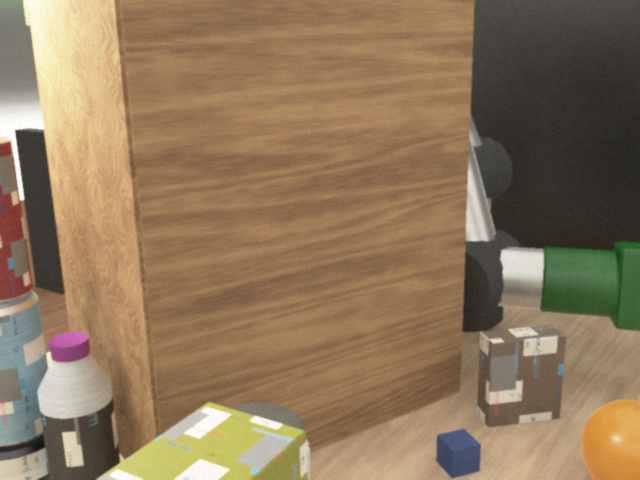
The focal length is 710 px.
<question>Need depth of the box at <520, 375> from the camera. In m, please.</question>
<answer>approximately 0.663 m</answer>
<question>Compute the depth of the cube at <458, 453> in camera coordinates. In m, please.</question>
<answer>approximately 0.592 m</answer>
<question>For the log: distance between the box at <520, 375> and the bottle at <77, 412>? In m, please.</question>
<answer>approximately 0.393 m</answer>
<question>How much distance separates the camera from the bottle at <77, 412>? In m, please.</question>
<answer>approximately 0.552 m</answer>
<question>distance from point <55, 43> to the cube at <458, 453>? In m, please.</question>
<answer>approximately 0.478 m</answer>
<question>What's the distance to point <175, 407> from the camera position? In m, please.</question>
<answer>approximately 0.547 m</answer>
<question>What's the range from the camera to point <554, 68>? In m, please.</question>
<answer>approximately 1.083 m</answer>
